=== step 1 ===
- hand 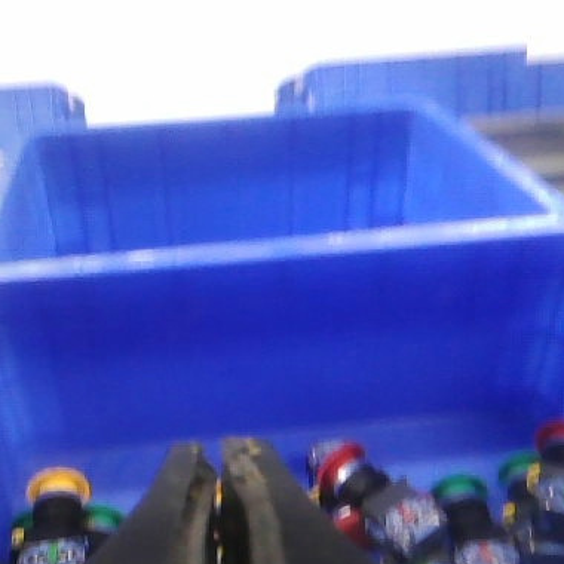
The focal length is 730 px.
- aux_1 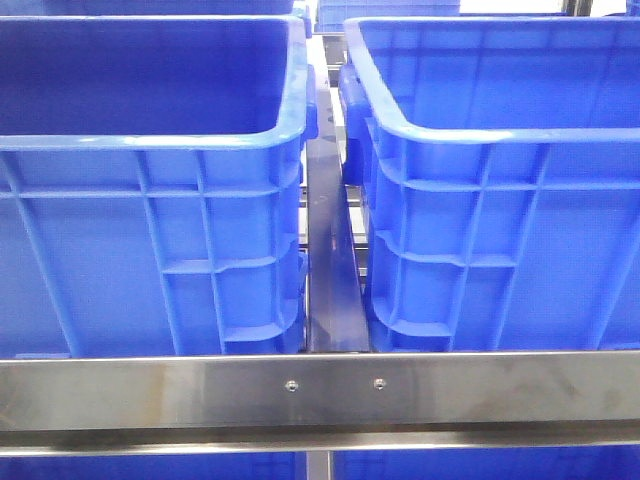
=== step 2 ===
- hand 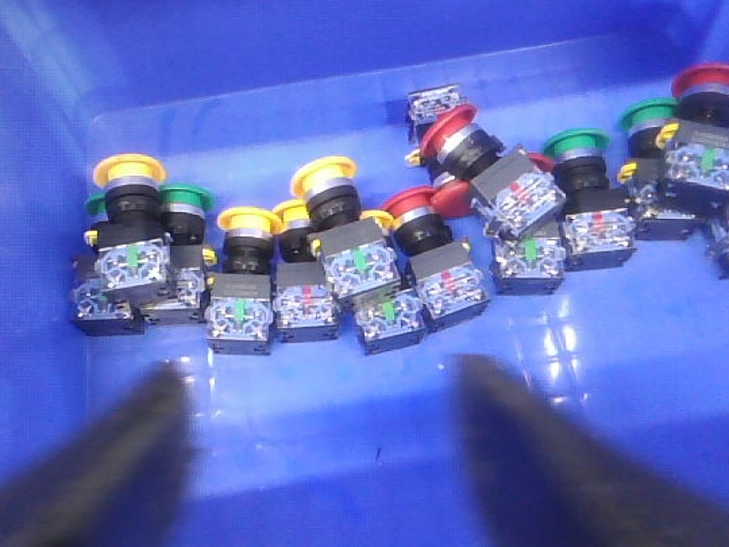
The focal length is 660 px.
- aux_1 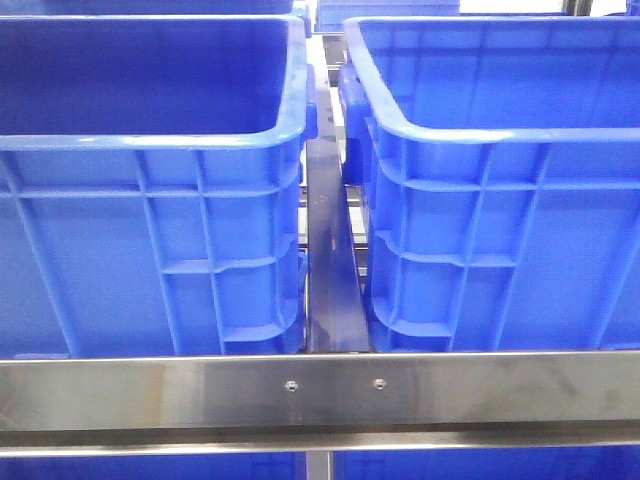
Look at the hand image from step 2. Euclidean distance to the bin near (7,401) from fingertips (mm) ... 211
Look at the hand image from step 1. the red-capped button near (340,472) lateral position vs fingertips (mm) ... right by 83
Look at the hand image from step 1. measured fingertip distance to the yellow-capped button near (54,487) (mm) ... 348
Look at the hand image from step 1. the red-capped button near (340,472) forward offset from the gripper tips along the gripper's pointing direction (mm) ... 298
